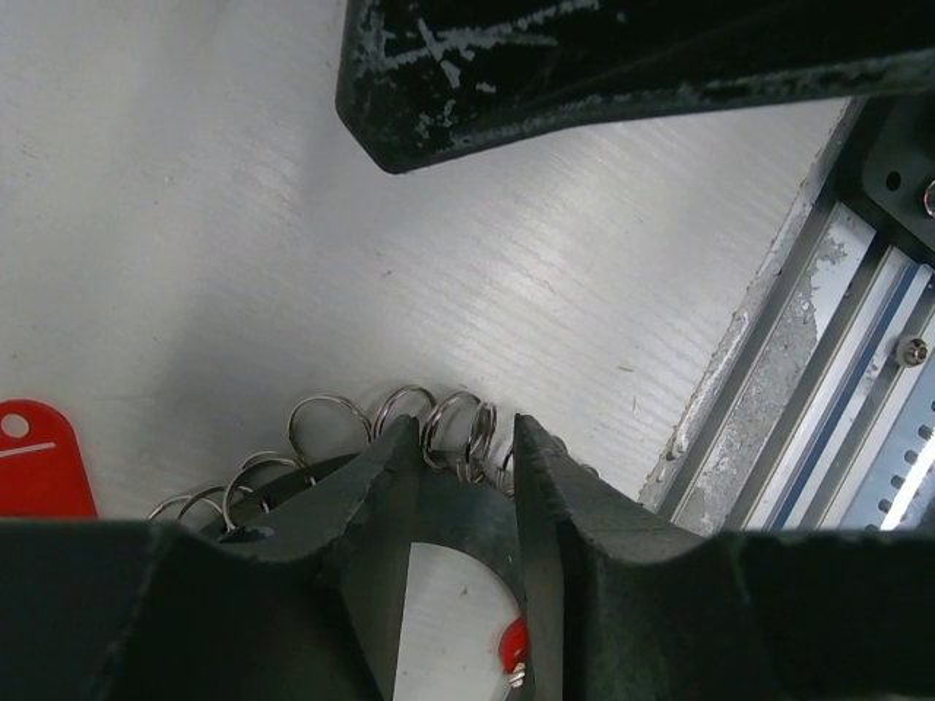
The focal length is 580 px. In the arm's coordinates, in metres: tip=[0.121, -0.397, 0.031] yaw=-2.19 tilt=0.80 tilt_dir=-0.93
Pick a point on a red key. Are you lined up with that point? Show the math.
Red key: pixel (44, 481)
Where the gripper would land, going straight down: (455, 414)
Error right in the picture ≈ -0.101 m
Error up in the picture ≈ -0.010 m
Picture right, in the arm's axes = (cos(yaw), sin(yaw)) = (cos(-2.19), sin(-2.19)) = (-0.580, -0.814)
Picture up, in the arm's axes = (-sin(yaw), cos(yaw)) = (0.814, -0.580)
Move = error right × picture right + error up × picture up = -0.101 × (-0.580, -0.814) + (-0.010) × (0.814, -0.580) = (0.050, 0.088) m
New position = tip + move = (0.121, -0.397) + (0.050, 0.088) = (0.171, -0.309) m
Distance to move = √(0.050² + 0.088²) = 0.101 m
Lined up (within 0.02 m)? 0.101 ≥ 0.02, so no
